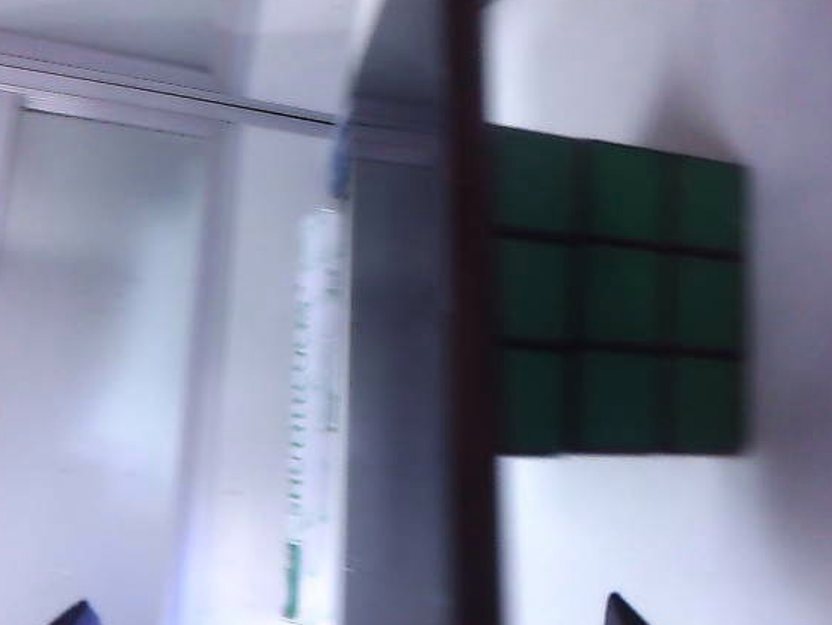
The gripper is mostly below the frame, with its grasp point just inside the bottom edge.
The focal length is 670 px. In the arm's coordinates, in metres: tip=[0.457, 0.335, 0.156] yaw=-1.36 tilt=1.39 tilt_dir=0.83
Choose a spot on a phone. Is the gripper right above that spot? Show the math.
Phone: pixel (470, 348)
Where the gripper would land: (812, 618)
Gap right in the image ≈ 0.014 m, after correcting for the viewing angle (in raw pixels, the point is left of the landing spot)
Gap up in the image ≈ 0.036 m
Image right, in the arm's axes = (cos(yaw), sin(yaw)) = (cos(-1.36), sin(-1.36)) = (0.209, -0.978)
Image up, in the arm's axes = (-sin(yaw), cos(yaw)) = (0.978, 0.209)
Move = gap right * image right + gap up * image up = 0.014 * (0.209, -0.978) + 0.036 * (0.978, 0.209) = (0.038, -0.006) m
Goal = tip + move = (0.457, 0.335) + (0.038, -0.006) = (0.495, 0.329) m
Distance to move = sqrt(0.038^2 + (-0.006)^2) = 0.038 m
Lined up (within 0.02 m)? 0.038 >= 0.02, so no
